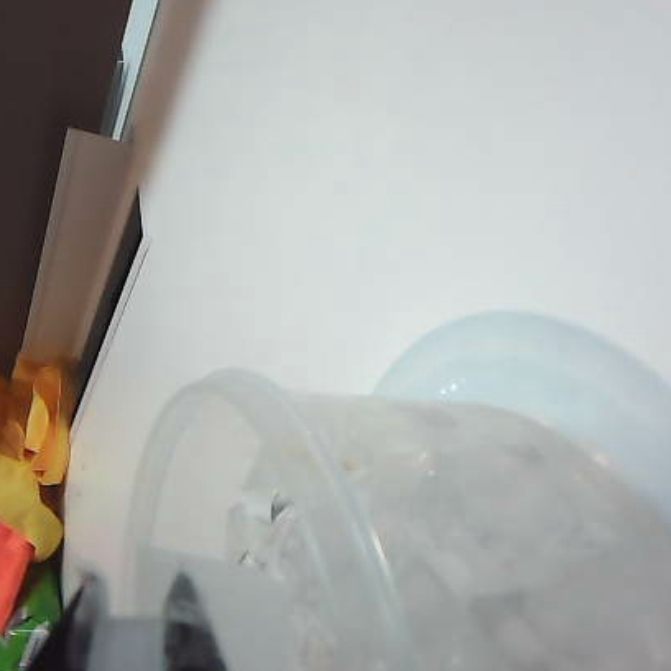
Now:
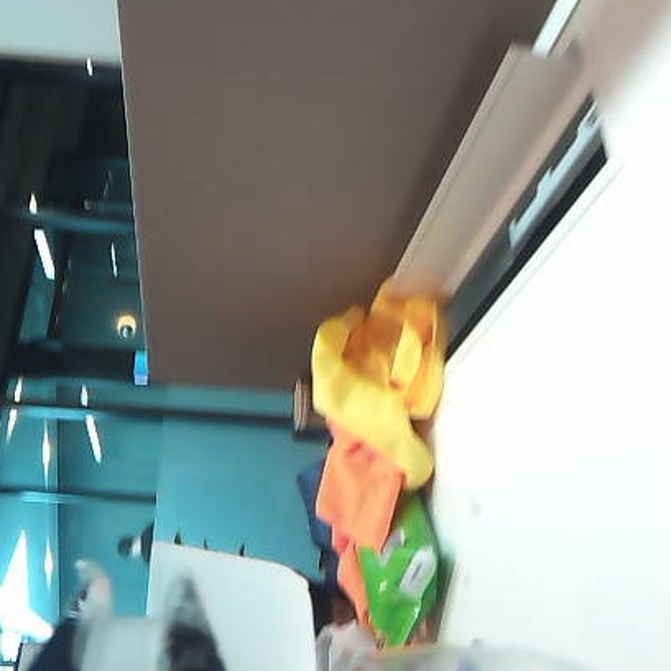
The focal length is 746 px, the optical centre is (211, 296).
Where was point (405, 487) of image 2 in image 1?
[34, 560]
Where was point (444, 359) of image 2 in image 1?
[69, 423]
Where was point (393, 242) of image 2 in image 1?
[22, 310]
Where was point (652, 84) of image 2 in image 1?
[161, 171]
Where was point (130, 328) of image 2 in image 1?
out of view
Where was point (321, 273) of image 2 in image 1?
out of view
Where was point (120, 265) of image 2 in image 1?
out of view
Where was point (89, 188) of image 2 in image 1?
out of view
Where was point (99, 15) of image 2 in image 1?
out of view
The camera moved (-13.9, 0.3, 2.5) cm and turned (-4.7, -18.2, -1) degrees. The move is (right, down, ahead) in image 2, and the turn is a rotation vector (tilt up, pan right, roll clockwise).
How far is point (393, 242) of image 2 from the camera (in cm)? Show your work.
In image 1: (22, 310)
Lens distortion: small
Without the rotation = (22, 310) rotated by (4.7, 18.2, 1) degrees = (263, 248)
Parallax in x = 263 − 393 = -130 px
Pixels from centre = 263 − 211 = 52 px
Depth = (focal length × move right − pixels from centre × move ahead) / parallax = (746 × (-13.9) − 52 × 2.5) / (-130) = (-10369.4 − 130) / (-130) = -10499.4 / (-130) = 80.8 cm
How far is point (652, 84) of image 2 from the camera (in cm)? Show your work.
In image 1: (161, 171)
Lens distortion: small
Without the rotation = (161, 171) rotated by (4.7, 18.2, 1) degrees = (406, 103)
Parallax in x = 406 − 652 = -246 px
Pixels from centre = 406 − 211 = 195 px
Depth = (focal length × move right − pixels from centre × move ahead) / parallax = (746 × (-13.9) − 195 × 2.5) / (-246) = (-10369.4 − 487.5) / (-246) = -10856.9 / (-246) = 44.1 cm
